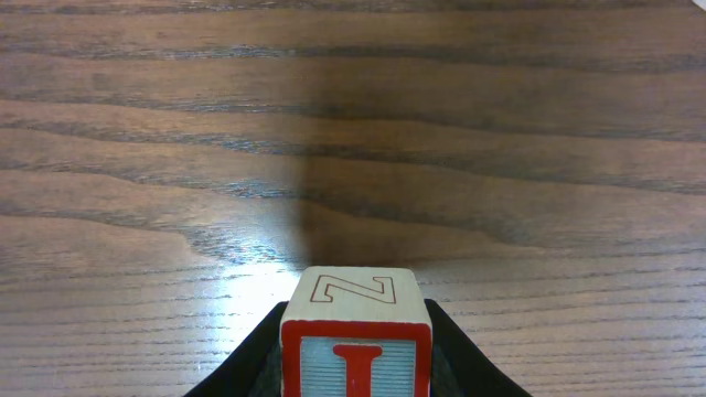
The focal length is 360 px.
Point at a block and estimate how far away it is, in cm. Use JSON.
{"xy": [356, 323], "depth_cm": 7.0}
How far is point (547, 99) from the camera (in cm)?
10.2
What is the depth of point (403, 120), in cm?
10.4
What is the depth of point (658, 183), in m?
0.106
